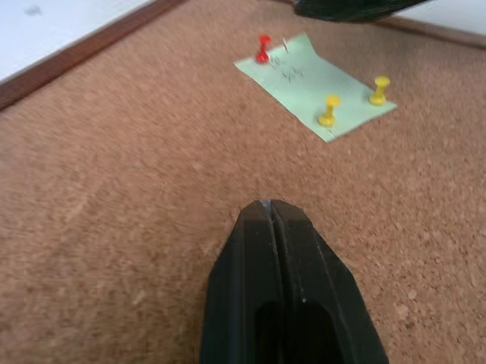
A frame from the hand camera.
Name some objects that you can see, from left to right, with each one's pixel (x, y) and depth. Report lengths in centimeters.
1. red push pin: [262, 57], 17.0 cm
2. green paper note: [299, 79], 16.1 cm
3. yellow push pin: [327, 119], 13.5 cm
4. yellow push pin: [378, 98], 14.8 cm

